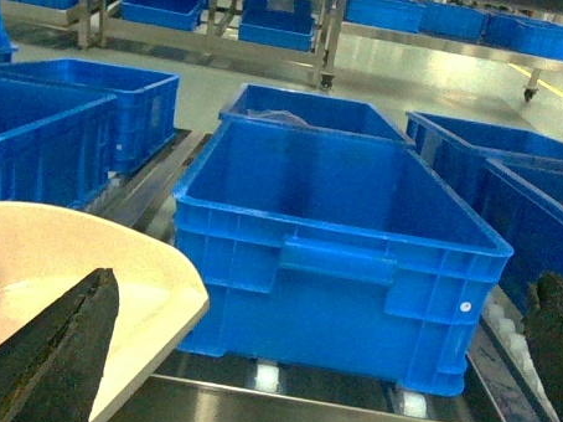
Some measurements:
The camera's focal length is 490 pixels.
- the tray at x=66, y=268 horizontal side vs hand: Left.
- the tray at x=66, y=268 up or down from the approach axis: Down.
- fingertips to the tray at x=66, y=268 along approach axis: 18 cm.
